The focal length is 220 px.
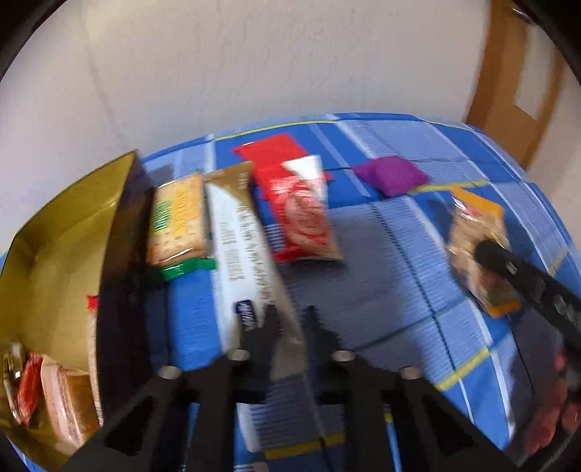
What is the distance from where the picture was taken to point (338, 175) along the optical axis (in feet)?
0.661

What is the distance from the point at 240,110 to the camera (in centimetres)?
28.3

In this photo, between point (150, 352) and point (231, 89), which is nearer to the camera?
point (150, 352)

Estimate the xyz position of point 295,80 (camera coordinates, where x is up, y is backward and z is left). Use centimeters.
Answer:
(26.0, -26.3, -1.1)

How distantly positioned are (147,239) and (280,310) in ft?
0.374

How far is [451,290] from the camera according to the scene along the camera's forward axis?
0.132m

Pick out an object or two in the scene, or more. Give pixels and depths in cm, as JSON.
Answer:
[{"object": "blue cloth", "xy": [381, 261], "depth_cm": 14.8}]

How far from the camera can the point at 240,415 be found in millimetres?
99

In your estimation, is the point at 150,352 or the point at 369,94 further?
the point at 369,94

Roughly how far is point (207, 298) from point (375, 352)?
111mm

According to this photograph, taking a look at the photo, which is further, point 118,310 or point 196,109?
point 196,109

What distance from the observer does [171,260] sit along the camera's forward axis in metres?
0.139

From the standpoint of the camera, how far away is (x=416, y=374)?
63mm

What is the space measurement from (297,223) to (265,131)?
0.179m

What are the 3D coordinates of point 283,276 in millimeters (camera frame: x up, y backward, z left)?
(-15, -146, 4)

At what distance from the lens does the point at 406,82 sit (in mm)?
287

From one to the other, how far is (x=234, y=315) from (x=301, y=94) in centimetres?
33.1

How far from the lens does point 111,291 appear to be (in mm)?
93
